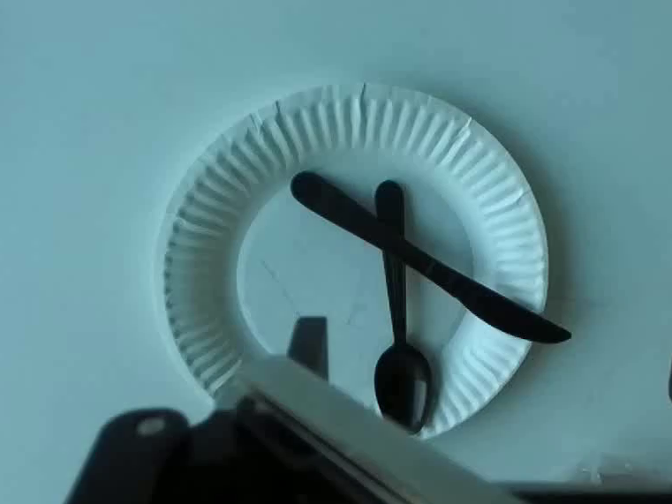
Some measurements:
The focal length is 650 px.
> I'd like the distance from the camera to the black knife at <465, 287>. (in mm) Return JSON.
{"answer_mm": 368}
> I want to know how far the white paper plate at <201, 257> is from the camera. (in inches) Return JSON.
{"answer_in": 14.4}
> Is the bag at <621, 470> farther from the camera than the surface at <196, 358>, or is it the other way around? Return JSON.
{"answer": "bag at <621, 470>"}
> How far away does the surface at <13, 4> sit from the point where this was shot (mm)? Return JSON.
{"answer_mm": 330}
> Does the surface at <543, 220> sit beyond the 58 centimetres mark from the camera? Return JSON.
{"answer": false}
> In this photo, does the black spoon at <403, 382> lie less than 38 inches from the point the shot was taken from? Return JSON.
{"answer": true}
